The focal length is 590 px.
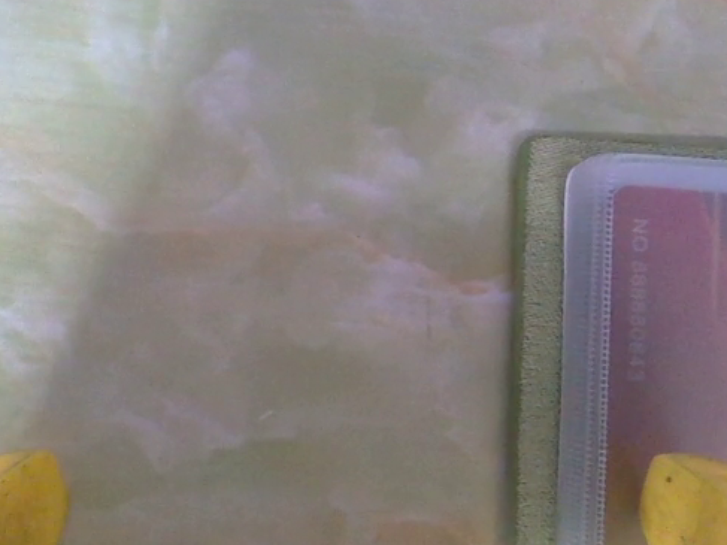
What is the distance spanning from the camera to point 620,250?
0.101 m

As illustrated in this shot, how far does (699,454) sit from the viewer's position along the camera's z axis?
103mm

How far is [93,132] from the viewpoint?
0.319ft

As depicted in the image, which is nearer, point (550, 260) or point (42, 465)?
point (42, 465)

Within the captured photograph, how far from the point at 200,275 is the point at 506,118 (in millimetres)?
62

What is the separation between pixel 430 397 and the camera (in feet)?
0.342

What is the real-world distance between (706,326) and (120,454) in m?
0.101

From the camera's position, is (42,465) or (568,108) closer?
(42,465)

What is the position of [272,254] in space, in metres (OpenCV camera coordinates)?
(-0.016, -0.003, 0.101)

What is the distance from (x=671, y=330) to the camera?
102mm

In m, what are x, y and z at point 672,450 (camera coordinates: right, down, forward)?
(0.053, 0.031, 0.103)

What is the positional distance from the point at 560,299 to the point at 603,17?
5.5cm

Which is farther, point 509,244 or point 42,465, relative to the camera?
point 509,244

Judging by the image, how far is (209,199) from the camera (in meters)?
0.100

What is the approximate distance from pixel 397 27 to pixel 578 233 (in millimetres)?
49

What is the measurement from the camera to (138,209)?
0.098 m

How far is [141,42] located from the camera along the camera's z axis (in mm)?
99
